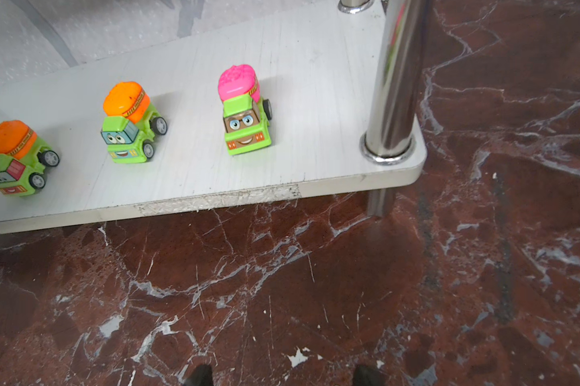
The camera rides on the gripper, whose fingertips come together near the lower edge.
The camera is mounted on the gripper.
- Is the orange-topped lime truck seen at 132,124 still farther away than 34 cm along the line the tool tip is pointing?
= nope
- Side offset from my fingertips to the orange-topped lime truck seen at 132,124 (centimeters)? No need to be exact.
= left by 10
